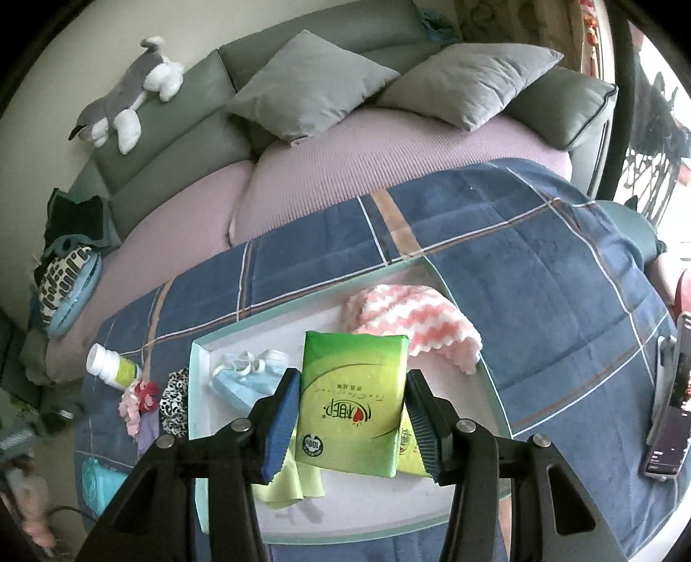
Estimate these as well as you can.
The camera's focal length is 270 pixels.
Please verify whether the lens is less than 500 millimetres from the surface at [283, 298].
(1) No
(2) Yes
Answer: (2)
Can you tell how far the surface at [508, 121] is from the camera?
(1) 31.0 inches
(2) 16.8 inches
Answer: (2)
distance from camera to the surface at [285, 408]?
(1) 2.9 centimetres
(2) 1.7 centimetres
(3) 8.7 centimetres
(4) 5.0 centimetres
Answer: (3)
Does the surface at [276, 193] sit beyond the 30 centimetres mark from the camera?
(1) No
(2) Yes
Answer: (2)
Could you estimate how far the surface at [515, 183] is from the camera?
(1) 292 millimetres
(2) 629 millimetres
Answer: (1)
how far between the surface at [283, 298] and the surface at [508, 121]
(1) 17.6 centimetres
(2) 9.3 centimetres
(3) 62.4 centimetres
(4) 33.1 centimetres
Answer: (3)
